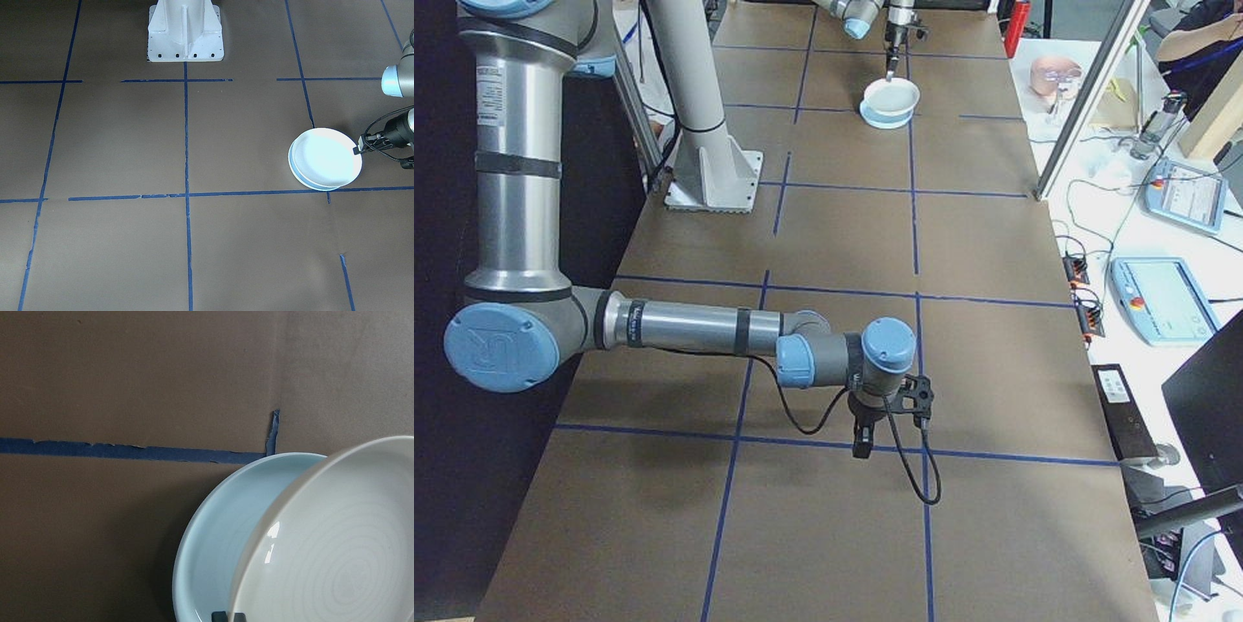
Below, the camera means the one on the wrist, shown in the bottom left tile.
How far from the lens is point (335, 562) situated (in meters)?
0.183

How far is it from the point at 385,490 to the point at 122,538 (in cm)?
17.1

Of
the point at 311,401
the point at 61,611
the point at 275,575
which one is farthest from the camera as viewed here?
the point at 311,401

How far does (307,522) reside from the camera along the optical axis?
0.172 m

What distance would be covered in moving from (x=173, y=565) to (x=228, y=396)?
0.426ft

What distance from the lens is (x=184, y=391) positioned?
0.212 m

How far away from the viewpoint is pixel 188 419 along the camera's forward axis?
0.215 metres

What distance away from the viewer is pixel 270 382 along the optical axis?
0.760 feet

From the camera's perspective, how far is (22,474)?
18.7 centimetres

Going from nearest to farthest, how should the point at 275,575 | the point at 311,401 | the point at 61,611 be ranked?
the point at 275,575
the point at 61,611
the point at 311,401

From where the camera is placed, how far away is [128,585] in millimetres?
214

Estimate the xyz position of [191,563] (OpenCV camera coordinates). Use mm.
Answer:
(-11, 64, 213)

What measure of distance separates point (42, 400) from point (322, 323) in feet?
0.698

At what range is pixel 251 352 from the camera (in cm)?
22.5

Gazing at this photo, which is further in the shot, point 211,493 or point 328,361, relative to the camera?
point 328,361

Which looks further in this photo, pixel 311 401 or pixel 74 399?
pixel 311 401

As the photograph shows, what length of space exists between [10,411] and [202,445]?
12.2 centimetres

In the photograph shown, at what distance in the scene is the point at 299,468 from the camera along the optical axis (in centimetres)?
22.9

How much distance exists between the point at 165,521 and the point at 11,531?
9.6 centimetres

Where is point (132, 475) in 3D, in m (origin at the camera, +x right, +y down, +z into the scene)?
(-0.051, 0.002, 0.207)

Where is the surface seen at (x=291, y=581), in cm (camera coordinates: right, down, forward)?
(4.9, 6.3, 17.5)

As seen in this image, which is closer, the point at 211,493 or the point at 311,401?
the point at 211,493

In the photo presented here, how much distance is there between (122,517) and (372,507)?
0.160 m
